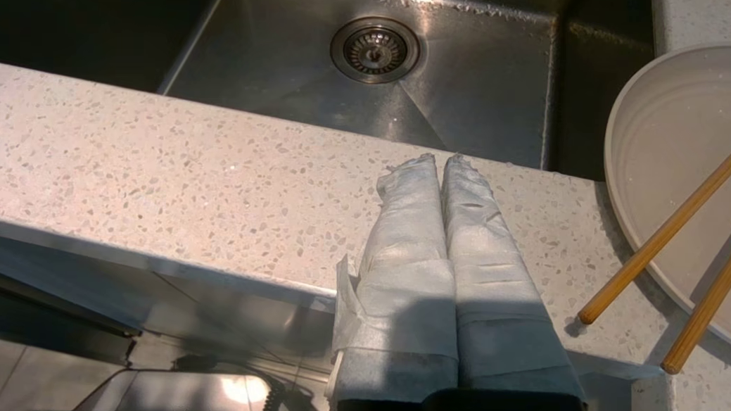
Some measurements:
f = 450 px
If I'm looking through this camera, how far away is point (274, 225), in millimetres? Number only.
231
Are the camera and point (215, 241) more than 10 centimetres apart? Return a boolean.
True
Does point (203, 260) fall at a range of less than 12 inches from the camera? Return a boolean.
True
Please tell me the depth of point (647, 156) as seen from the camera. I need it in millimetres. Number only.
243
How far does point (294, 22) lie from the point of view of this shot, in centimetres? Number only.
63.9
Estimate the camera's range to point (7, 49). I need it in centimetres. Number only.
38.1
